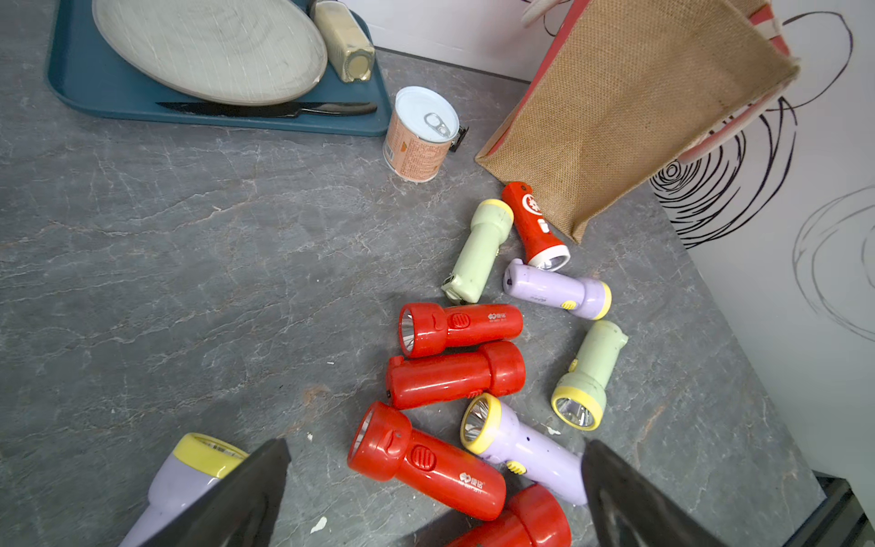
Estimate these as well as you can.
Prompt: my fingertips and the red flashlight near (393, 451): how far apart?
Options: 0.328 meters | 0.515 meters | 0.133 meters | 0.209 meters
Response: 0.133 meters

Prompt: my fingertips and the lilac flashlight near (581, 295): how far apart?
Options: 0.303 meters | 0.150 meters
Response: 0.303 meters

Prompt: my fingertips and the pale green flashlight near (463, 286): how far apart?
Options: 0.209 meters | 0.045 meters | 0.097 meters | 0.449 meters
Response: 0.209 meters

